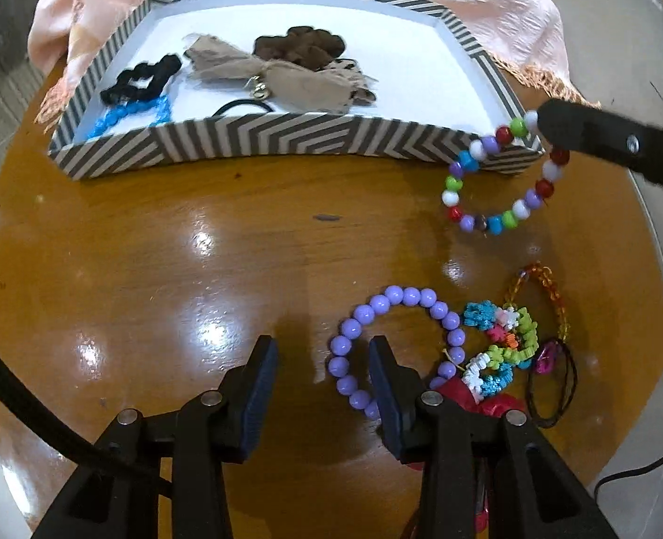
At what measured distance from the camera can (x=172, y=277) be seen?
0.128 meters

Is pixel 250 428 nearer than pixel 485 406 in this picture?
Yes

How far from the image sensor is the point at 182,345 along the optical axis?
120 mm

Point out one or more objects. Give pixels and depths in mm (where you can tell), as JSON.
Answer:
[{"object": "round wooden table", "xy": [160, 260], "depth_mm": 129}, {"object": "amber bead chain", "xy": [554, 298]}, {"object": "purple bead bracelet", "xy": [390, 345]}, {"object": "brown scrunchie", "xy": [298, 47], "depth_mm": 153}, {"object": "multicolour bead bracelet", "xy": [498, 176]}, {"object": "flower-bead bracelet", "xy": [507, 349]}]

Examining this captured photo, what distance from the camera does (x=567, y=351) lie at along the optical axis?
0.461ft

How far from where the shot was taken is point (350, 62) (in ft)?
0.579

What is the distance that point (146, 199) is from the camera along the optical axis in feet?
0.447

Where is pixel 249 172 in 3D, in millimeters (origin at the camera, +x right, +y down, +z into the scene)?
(-46, -54, 150)

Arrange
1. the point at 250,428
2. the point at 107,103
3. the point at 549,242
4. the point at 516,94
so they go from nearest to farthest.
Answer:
the point at 250,428, the point at 107,103, the point at 549,242, the point at 516,94

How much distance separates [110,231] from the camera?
12.8 cm

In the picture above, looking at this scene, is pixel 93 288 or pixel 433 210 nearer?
pixel 93 288

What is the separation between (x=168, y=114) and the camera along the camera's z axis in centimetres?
14.5

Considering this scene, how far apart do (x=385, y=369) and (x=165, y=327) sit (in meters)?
0.103

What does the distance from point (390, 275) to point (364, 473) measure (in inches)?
4.05

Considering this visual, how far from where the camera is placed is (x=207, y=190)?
14.3 centimetres

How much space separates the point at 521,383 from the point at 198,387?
0.182 metres

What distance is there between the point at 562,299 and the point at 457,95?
0.613ft

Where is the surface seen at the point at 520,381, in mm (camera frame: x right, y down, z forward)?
(117, 69, 140)
